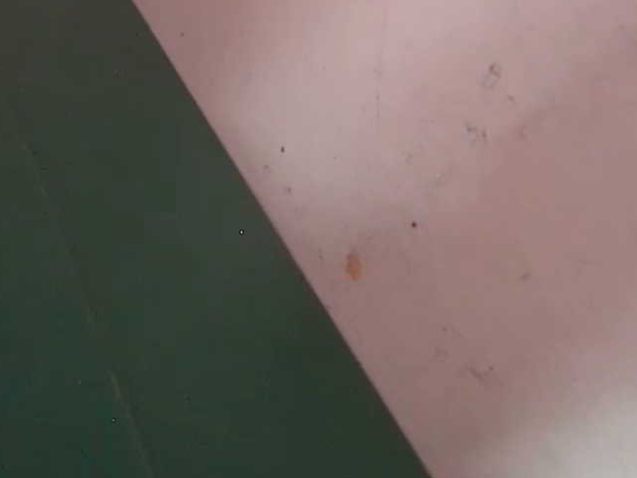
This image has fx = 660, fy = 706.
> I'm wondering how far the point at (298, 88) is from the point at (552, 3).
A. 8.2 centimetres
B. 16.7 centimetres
A
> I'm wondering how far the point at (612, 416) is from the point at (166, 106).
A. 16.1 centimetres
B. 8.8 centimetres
A
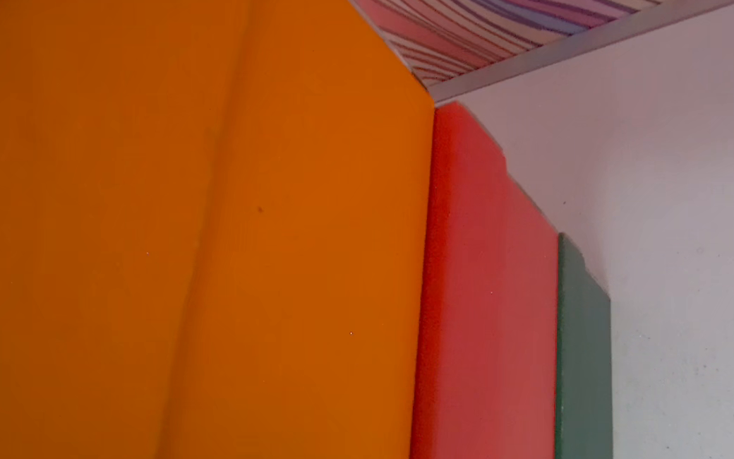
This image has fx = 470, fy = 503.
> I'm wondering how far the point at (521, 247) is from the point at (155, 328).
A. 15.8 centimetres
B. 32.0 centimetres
A
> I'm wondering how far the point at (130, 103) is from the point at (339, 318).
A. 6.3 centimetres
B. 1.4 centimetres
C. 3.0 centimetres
A
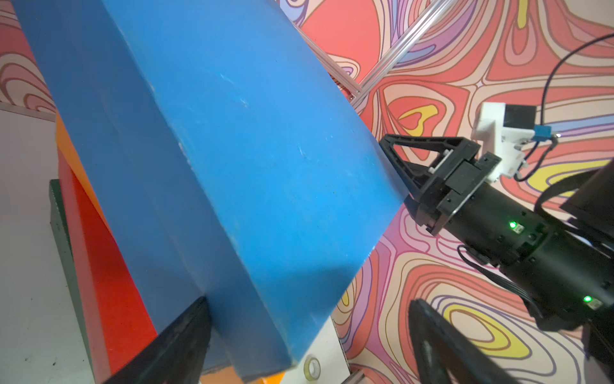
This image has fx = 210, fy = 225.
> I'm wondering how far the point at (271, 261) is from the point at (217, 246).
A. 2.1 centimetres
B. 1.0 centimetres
A
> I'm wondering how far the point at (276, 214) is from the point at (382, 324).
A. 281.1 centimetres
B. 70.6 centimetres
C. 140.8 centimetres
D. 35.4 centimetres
B
